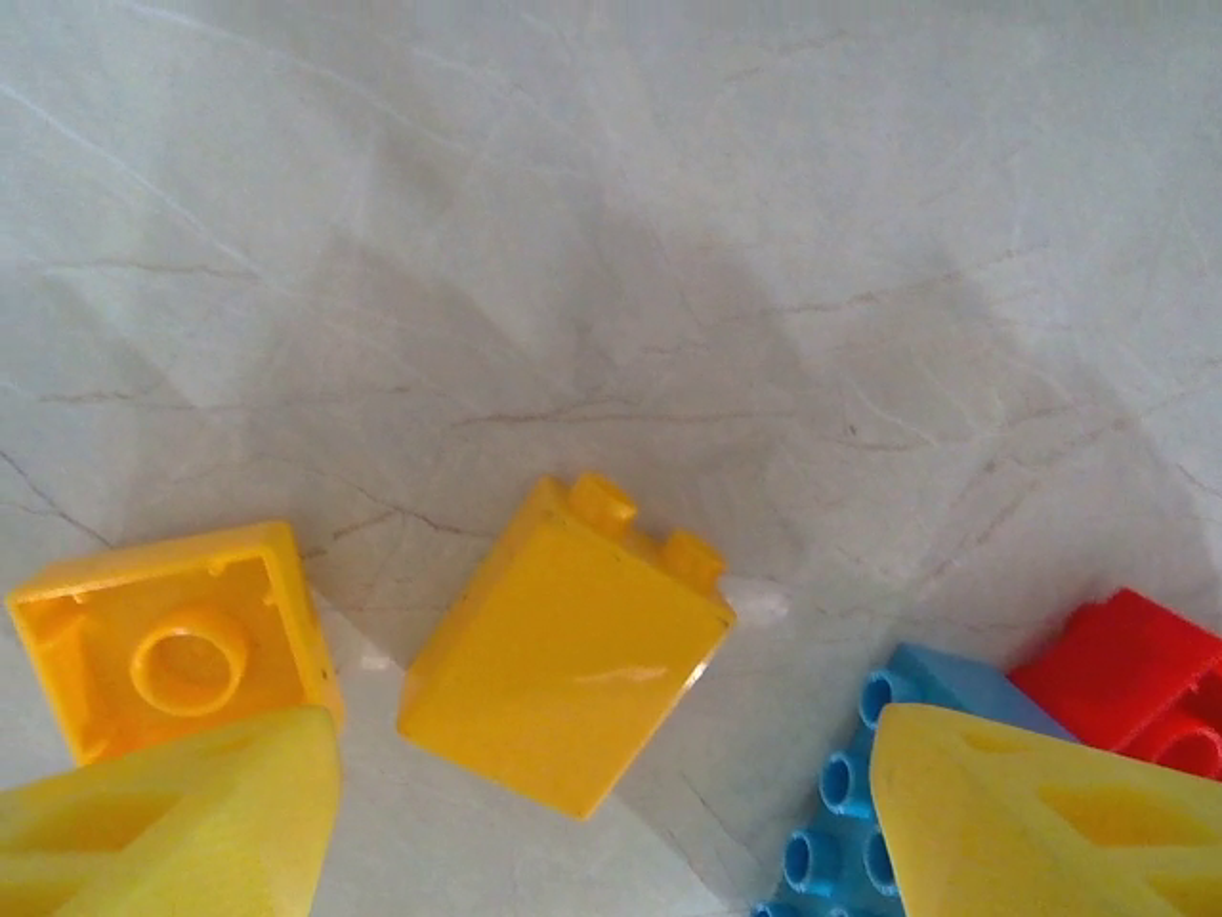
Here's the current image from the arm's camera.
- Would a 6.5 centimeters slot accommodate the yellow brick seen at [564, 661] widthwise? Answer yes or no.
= Yes
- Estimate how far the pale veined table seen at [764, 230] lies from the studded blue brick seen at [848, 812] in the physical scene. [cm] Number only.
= 9.4
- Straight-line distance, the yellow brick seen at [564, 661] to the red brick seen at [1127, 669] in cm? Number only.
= 8.6
